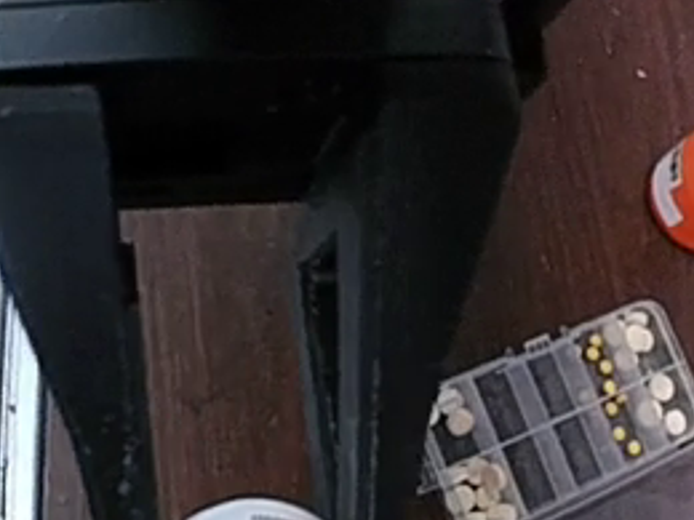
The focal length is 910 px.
Give the depth of the surface at (206, 214) relative to the camera. Measure in inches. Around 14.8 inches.
Say which is more distant from the camera: the surface at (660, 78) or the surface at (444, 100). The surface at (660, 78).
Which of these is closer to the viewer: the surface at (164, 460) or the surface at (169, 20)? The surface at (169, 20).
Estimate how far from the lens the surface at (481, 212) is. Measure in inches. Around 4.5 inches.
How much distance separates the camera from the surface at (252, 124) in inches? Around 5.1 inches.
What's the distance between the surface at (206, 214) and the surface at (169, 20) in inches? Around 10.8 inches.
